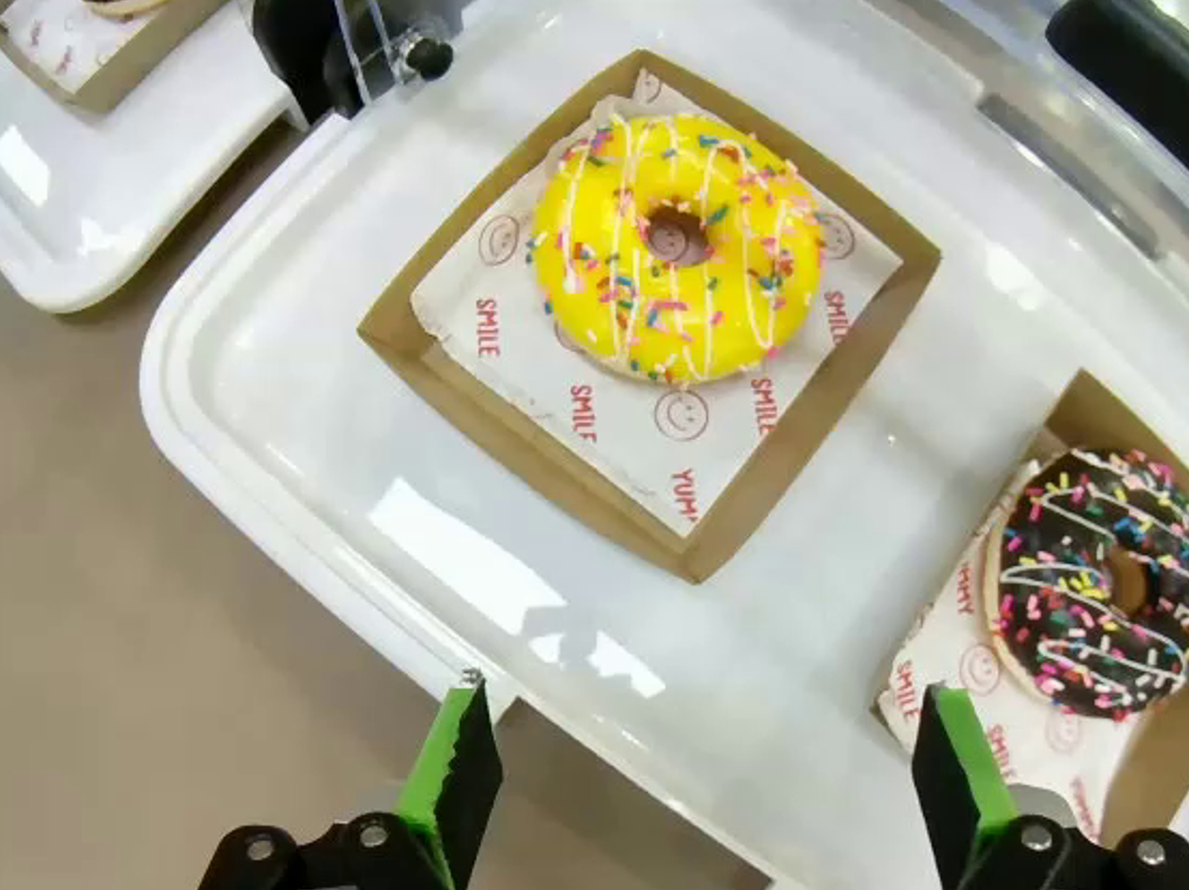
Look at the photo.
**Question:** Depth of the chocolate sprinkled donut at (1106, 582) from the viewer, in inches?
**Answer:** 8.9

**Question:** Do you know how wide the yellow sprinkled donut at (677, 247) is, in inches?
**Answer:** 3.6

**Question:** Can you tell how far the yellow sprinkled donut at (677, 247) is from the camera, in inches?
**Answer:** 9.4

